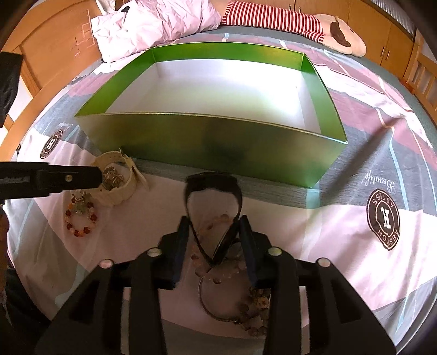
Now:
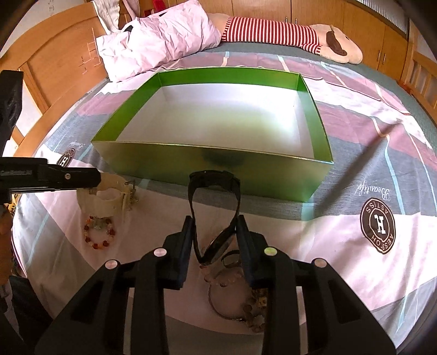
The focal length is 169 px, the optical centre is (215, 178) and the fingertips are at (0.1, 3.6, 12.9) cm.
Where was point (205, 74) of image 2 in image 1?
[203, 49]
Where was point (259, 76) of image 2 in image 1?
[262, 54]
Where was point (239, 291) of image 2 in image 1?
[234, 289]
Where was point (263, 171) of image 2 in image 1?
[266, 149]
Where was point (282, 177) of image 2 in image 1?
[287, 158]
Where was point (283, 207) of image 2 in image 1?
[287, 192]
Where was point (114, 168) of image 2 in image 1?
[100, 147]
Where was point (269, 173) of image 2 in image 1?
[273, 152]
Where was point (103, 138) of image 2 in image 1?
[88, 113]
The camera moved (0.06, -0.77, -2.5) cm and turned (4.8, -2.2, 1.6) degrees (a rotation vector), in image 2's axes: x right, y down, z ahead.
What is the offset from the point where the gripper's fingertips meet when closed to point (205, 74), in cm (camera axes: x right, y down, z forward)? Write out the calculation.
Match in image 1: (203, 49)
Lens distortion: too large to triangulate
Depth by eye ≈ 26.9 cm
Right of the camera ≈ -1.9 cm
Down from the camera ≈ -19.1 cm
From the fingertips = (right, down, depth) - fingertips = (-1.9, -19.1, 26.9) - (0.1, 3.6, 12.9) = (-2.0, -22.7, 14.0) cm
If I closed now, would that point be between the fingertips? no
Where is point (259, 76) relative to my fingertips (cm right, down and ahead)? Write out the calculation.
Match in image 1: (262, 54)
Lens distortion: too large to triangulate
Depth by eye ≈ 24.9 cm
Right of the camera ≈ 7.6 cm
Down from the camera ≈ -17.7 cm
From the fingertips = (right, down, depth) - fingertips = (7.6, -17.7, 24.9) - (0.1, 3.6, 12.9) = (7.5, -21.3, 12.0) cm
If I closed now, would that point be between the fingertips? no
